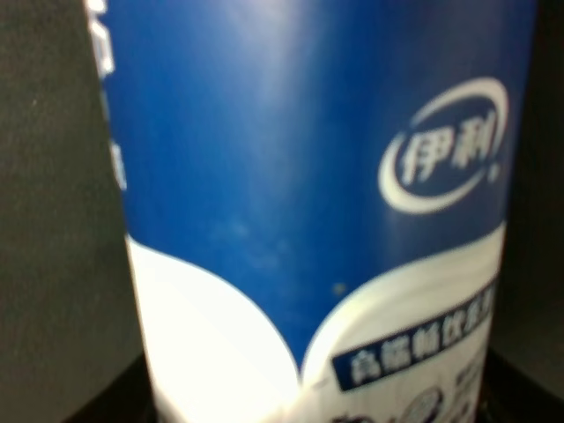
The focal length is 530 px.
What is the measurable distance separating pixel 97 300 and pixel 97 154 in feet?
0.160

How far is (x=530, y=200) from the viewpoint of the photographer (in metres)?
0.164

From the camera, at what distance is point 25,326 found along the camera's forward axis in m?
0.176

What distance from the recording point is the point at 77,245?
167mm

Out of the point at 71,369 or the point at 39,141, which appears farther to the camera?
the point at 71,369

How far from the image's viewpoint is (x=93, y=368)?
183mm

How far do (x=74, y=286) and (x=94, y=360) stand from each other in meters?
0.028

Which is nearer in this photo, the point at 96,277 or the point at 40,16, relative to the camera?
the point at 40,16

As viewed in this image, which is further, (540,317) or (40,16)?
(540,317)

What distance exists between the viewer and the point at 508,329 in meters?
0.182

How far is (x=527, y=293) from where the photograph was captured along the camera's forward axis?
0.176 meters

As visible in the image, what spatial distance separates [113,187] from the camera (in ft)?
0.527

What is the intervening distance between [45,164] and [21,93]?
0.068ft

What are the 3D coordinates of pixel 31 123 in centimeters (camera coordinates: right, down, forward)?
(-7.1, -2.4, 15.4)

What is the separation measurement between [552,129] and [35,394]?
7.35 inches

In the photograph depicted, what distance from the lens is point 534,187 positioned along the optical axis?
0.163 m

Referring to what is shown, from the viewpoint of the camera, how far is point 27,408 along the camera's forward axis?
18.7cm

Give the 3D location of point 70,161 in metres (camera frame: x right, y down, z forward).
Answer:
(-0.061, -0.014, 0.158)

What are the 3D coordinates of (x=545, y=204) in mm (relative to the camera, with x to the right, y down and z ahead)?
(81, -1, 165)

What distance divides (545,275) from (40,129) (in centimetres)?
16.1

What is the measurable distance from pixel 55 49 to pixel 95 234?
0.055 meters
